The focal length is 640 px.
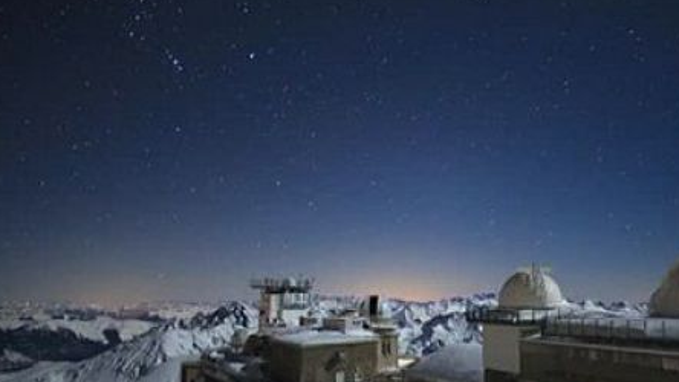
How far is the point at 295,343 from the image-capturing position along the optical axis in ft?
154

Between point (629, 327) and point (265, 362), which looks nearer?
point (629, 327)

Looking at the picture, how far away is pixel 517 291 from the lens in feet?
104

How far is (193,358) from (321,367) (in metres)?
36.9

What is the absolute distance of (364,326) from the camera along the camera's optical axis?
59.1 meters

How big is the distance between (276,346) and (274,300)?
30253 mm

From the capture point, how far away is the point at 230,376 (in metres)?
52.9

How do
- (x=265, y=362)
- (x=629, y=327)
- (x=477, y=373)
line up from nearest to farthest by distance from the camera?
(x=629, y=327), (x=477, y=373), (x=265, y=362)

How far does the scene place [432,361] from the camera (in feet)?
133

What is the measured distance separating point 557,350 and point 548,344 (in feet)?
1.75

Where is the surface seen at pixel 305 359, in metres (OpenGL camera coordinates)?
(-2.31, -12.14, -46.02)

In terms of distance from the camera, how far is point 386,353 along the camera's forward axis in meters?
57.7

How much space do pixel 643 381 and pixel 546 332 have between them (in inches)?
205

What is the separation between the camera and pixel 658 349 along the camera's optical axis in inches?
786

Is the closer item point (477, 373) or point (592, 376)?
point (592, 376)

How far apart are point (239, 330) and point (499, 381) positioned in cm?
5438

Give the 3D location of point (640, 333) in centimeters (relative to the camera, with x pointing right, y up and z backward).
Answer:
(1052, -507, -2092)

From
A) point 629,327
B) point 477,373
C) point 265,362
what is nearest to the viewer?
point 629,327

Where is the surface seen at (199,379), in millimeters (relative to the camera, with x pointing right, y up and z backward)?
(-12157, -16942, -58877)

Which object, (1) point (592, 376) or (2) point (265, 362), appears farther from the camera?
(2) point (265, 362)

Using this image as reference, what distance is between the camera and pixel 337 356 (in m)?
47.6

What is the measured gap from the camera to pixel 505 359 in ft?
88.9

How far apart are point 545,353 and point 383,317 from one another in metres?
40.9
